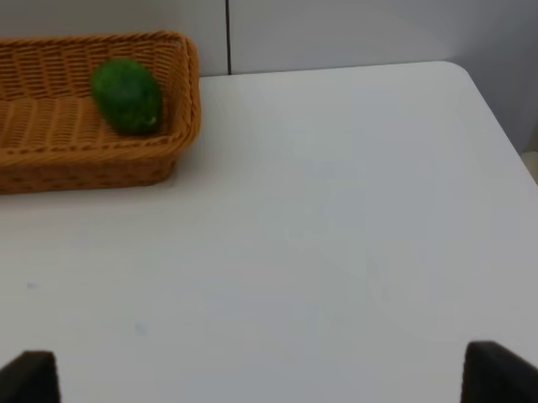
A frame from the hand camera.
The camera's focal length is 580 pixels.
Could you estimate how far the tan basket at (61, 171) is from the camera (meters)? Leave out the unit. 0.514
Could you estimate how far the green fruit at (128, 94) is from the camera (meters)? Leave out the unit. 0.559
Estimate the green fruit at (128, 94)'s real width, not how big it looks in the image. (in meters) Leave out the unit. 0.067
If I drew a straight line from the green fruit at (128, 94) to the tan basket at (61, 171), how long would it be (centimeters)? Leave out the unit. 10.3
